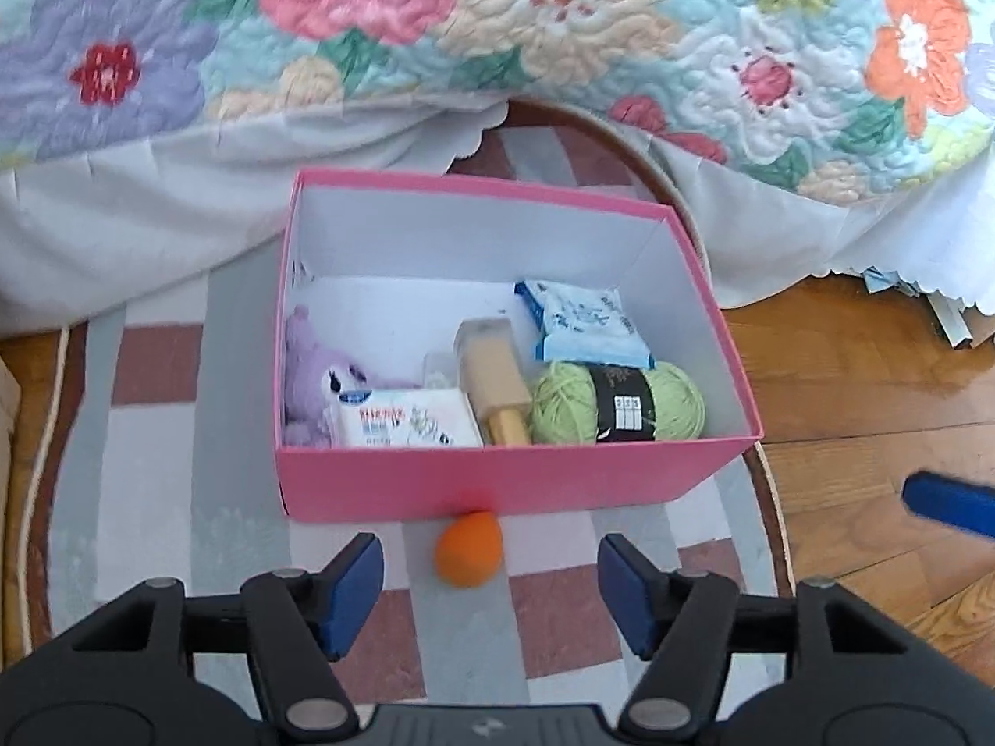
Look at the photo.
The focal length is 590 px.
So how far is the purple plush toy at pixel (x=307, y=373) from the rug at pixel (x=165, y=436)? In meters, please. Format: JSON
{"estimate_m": 0.117}

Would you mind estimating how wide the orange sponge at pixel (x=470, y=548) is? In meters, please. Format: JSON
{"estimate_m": 0.042}

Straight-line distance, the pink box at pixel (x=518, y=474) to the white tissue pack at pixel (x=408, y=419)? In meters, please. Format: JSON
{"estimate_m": 0.072}

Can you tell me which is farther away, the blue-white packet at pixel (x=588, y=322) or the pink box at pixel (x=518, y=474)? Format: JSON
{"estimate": "blue-white packet"}

